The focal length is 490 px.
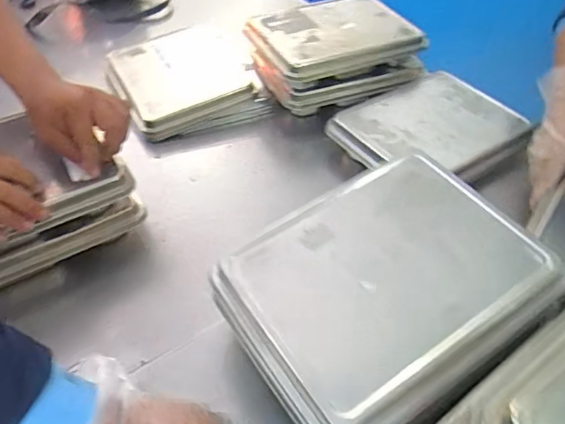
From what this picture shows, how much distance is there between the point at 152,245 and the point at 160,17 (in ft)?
2.45

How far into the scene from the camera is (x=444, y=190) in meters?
0.51

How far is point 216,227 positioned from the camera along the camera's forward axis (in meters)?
0.72

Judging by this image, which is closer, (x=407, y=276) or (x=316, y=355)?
(x=316, y=355)

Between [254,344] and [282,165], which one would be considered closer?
[254,344]

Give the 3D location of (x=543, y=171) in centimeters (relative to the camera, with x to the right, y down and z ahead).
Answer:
(36.6, -5.7, 69.1)

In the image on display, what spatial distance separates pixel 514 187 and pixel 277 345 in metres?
0.51

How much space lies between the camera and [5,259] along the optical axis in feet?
1.97

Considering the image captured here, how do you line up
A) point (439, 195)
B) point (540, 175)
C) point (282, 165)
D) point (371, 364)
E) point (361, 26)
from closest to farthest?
point (371, 364), point (439, 195), point (540, 175), point (282, 165), point (361, 26)

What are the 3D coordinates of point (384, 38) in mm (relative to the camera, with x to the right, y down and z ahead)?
(183, -312, 889)

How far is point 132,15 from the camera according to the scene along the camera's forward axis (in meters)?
1.22

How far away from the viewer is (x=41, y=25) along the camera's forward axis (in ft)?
4.09

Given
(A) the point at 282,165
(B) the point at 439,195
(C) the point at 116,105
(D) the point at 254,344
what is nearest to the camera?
(D) the point at 254,344

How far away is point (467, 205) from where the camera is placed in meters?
0.50

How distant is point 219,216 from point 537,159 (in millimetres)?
468

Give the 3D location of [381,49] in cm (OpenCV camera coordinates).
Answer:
(17.0, -27.8, 84.6)

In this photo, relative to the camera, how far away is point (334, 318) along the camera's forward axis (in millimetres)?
438

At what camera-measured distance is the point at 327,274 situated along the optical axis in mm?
469

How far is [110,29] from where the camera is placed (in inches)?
47.01

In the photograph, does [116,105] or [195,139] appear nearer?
[116,105]

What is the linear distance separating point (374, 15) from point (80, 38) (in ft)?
2.42

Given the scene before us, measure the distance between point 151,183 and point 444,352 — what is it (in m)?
0.52

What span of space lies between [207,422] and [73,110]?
0.39 m
